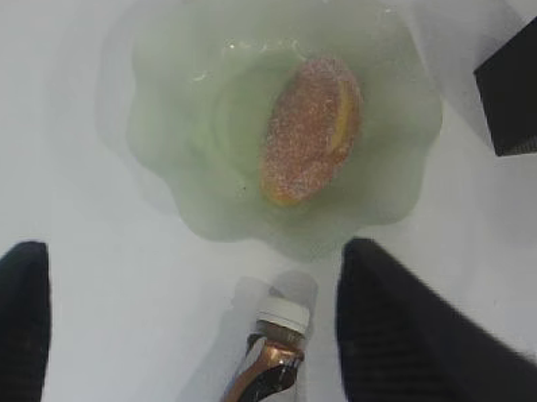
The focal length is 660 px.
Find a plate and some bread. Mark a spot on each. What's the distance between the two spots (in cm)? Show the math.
Plate: at (169, 115), depth ≈ 48.6 cm
Bread: at (309, 131), depth ≈ 44.7 cm
Difference across the image ≈ 9.6 cm
Depth difference = 48.6 − 44.7 = 3.9 cm
Distance = √(difference across the image² + depth difference²) = √(9.6² + 3.9²) = 10.4 cm
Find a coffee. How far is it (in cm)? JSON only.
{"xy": [261, 398], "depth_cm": 40.8}
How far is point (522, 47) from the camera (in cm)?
45.7
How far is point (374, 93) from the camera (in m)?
0.498
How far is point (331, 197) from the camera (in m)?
0.472
